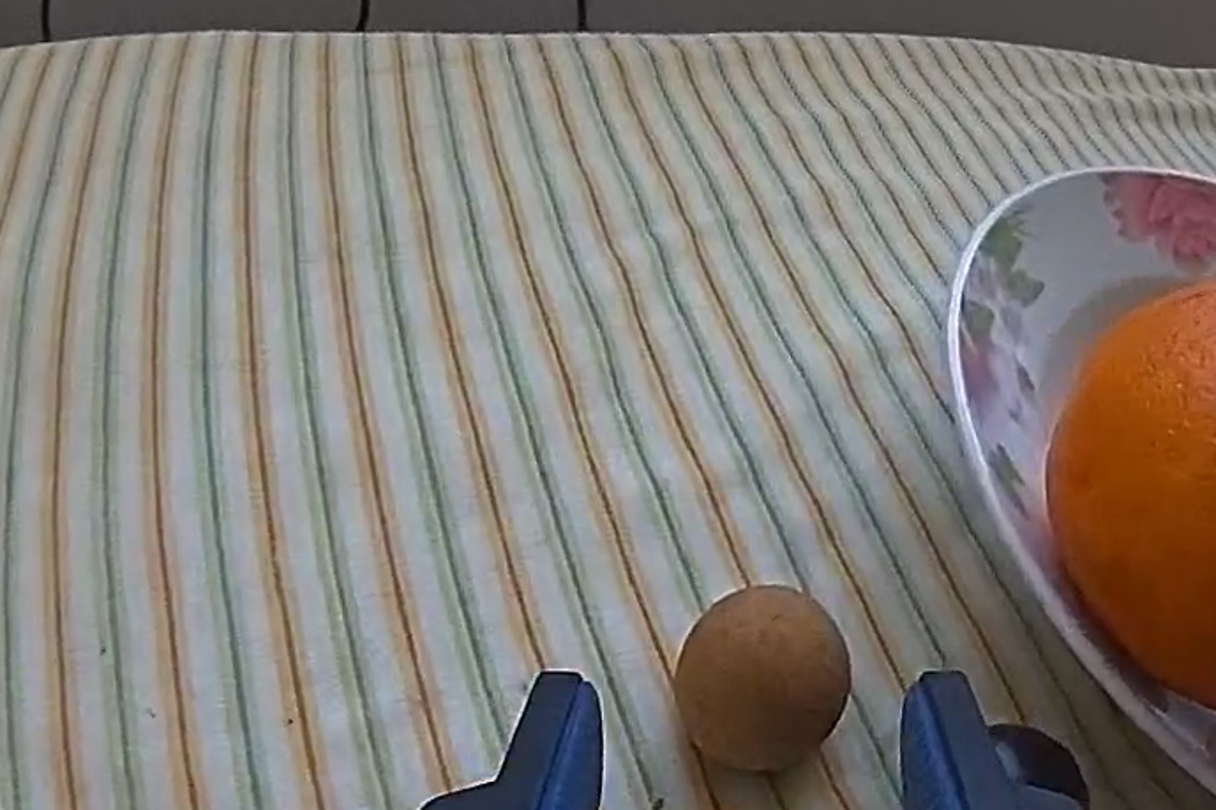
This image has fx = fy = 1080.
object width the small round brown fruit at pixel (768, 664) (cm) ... 2.4
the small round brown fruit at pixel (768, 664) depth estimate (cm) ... 14.3
